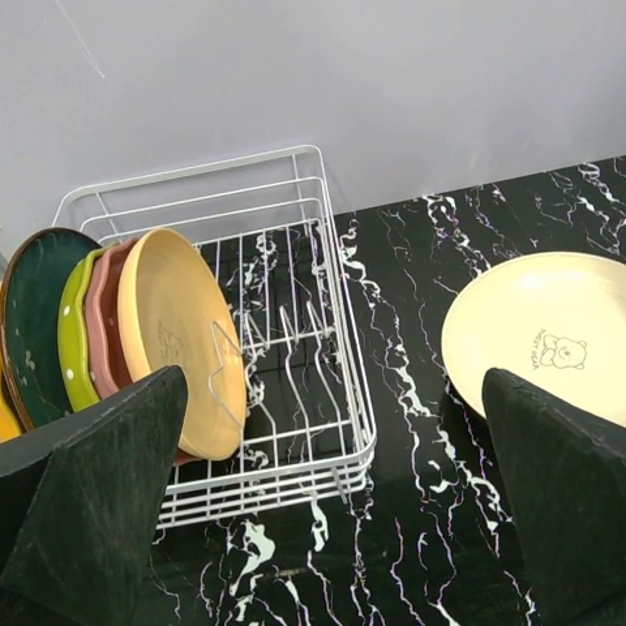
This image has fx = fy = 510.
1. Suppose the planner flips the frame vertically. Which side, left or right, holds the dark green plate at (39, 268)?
left
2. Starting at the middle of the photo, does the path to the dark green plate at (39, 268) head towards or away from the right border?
away from
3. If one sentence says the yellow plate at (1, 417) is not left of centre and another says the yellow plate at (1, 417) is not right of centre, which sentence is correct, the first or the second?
the second
